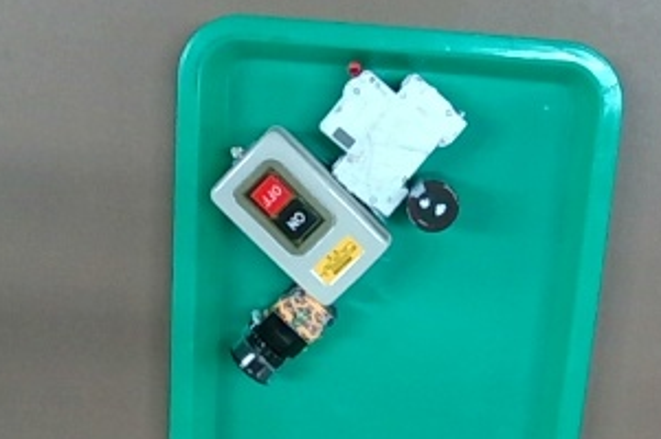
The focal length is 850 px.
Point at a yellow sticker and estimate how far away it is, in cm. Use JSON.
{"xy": [337, 262], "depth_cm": 49.9}
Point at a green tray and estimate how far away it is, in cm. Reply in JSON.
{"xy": [420, 426], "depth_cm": 57.7}
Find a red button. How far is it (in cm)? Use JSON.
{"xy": [273, 192], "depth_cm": 48.7}
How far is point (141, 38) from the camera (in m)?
0.519
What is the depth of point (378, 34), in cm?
49.8
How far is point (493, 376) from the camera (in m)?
0.569
